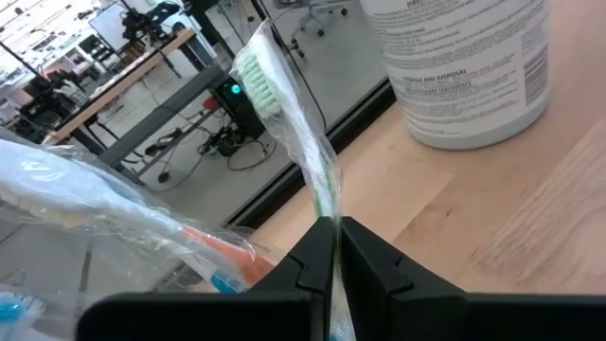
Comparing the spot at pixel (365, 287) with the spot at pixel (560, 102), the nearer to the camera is the spot at pixel (365, 287).
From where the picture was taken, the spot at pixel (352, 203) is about 25 cm away.
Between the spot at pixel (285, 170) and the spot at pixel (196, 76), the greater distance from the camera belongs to the spot at pixel (196, 76).
